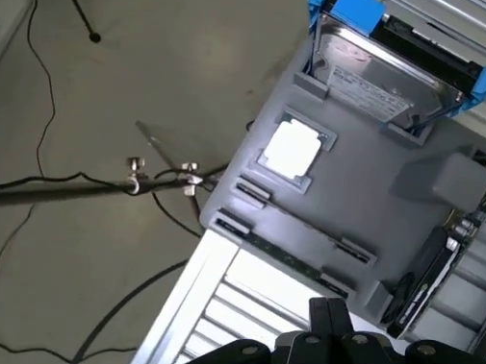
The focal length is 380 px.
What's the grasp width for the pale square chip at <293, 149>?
4.2 centimetres.
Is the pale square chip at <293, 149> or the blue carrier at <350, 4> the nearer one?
The blue carrier.
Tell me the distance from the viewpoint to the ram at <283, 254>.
34.8 centimetres.
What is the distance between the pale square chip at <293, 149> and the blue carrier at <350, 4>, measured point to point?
16.0 centimetres.
